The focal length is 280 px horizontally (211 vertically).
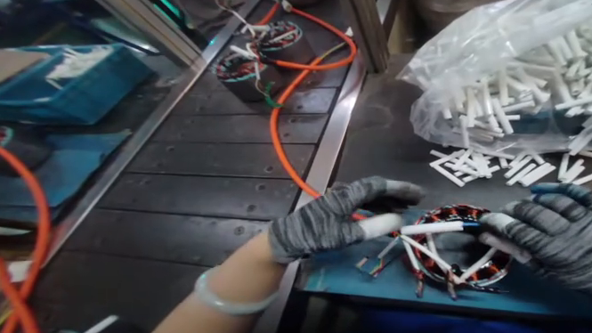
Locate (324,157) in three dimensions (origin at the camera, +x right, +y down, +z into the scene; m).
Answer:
(0.056, -0.023, 0.547)

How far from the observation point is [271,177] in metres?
0.578

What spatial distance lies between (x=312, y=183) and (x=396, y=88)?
0.325m

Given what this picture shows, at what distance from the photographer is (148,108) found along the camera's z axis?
948 millimetres

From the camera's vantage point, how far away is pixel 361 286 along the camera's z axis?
1.166 feet

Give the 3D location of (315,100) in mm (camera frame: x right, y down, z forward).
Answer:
(50, -199, 678)

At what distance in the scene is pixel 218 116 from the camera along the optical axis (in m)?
0.791

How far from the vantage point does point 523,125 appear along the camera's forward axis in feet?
1.036

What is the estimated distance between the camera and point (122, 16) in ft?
2.831

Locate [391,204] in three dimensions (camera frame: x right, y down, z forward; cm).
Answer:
(10.9, 6.0, 31.3)

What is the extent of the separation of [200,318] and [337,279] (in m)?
0.163

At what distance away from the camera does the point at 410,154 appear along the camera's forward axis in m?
0.455

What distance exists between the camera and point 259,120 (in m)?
0.701

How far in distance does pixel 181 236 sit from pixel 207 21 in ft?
4.782

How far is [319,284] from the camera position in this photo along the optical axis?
15.15 inches
